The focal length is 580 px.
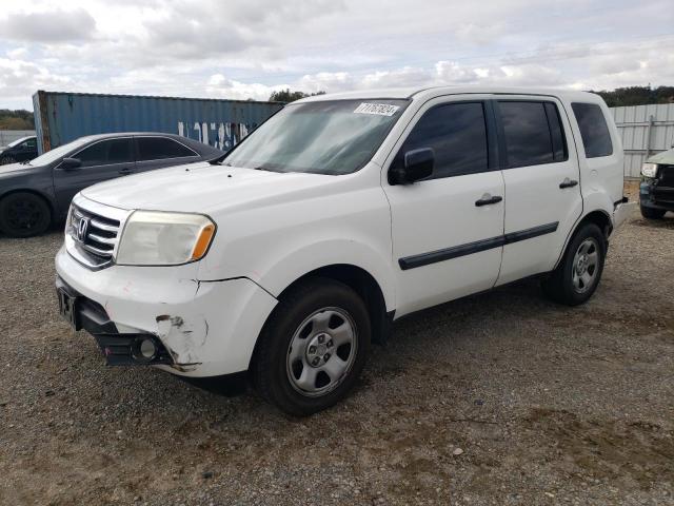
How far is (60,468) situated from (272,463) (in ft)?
3.26

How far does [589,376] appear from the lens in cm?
365

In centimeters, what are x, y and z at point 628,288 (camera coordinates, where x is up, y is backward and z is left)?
(-34, -563, -283)

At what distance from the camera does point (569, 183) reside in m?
4.47

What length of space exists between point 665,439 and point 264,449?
202 cm

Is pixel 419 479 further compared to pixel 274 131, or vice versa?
pixel 274 131

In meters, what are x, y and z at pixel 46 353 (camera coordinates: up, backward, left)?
(-0.70, -4.03, 2.02)

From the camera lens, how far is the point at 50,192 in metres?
8.23

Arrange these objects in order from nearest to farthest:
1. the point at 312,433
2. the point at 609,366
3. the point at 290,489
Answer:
the point at 290,489 < the point at 312,433 < the point at 609,366

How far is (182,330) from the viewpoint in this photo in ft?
8.61

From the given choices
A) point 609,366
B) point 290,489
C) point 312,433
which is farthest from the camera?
point 609,366

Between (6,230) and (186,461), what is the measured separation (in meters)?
6.79

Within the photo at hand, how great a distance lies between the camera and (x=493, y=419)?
10.3ft

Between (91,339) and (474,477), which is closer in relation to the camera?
(474,477)

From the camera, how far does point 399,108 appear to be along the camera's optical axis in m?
3.54

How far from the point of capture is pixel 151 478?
2.64 metres

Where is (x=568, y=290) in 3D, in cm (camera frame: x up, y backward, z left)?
(-31, -484, -193)

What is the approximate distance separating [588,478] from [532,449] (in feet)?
0.97

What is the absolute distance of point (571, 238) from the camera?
4695 millimetres

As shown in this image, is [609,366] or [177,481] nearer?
[177,481]

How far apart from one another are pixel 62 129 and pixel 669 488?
43.7ft

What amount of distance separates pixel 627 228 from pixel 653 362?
591cm

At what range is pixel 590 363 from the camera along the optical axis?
152 inches
